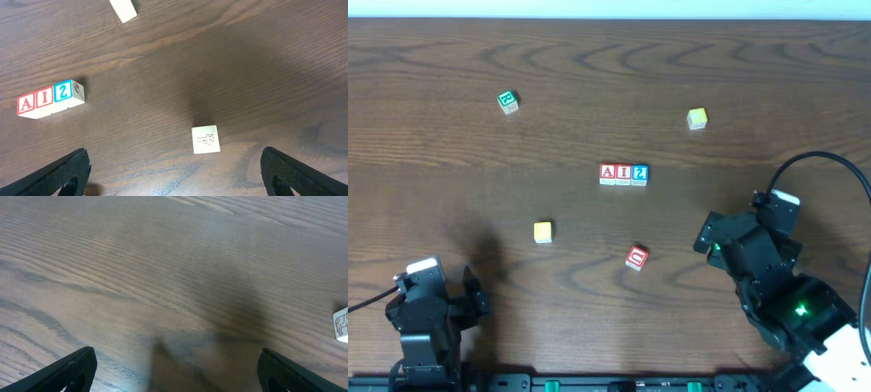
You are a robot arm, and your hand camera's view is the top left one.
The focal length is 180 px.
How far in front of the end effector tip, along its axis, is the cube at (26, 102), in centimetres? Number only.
16.0
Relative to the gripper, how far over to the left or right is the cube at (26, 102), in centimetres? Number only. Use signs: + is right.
-21.8
